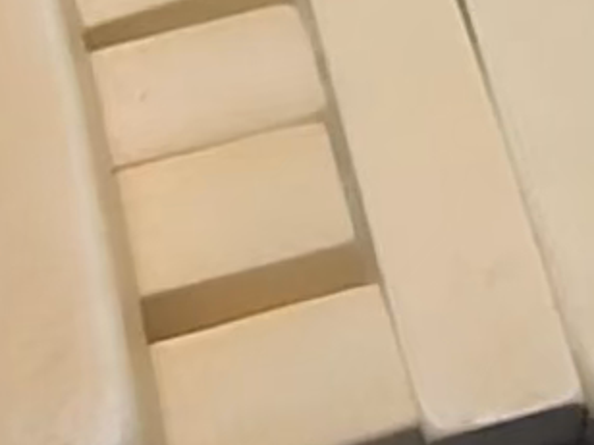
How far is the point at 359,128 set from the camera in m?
0.59

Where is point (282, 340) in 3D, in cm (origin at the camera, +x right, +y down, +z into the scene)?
(-0.6, 5.6, 54.8)

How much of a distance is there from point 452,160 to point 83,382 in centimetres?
21.3

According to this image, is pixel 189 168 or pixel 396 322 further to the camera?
pixel 189 168

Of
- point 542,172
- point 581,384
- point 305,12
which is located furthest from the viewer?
point 305,12

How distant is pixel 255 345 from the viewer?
1.803 ft

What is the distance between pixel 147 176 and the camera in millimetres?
601

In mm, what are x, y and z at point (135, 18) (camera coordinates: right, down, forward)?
(-87, -112, 646)

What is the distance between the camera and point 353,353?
0.54 m

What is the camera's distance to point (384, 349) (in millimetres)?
535

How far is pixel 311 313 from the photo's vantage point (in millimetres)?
553

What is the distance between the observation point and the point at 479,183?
571mm

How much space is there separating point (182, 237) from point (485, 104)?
0.557ft

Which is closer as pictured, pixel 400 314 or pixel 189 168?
pixel 400 314

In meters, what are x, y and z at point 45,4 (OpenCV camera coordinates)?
(-0.122, -0.107, 0.584)

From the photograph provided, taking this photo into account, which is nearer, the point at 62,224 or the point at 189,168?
the point at 62,224

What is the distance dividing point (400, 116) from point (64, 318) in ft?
0.66

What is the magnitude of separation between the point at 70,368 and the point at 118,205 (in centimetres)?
12.1

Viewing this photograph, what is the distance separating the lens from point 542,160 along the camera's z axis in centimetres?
57.1

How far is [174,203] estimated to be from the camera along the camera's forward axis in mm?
592

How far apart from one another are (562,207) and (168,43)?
0.23 meters

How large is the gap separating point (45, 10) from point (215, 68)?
0.304 ft

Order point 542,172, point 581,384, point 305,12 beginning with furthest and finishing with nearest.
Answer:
point 305,12
point 542,172
point 581,384
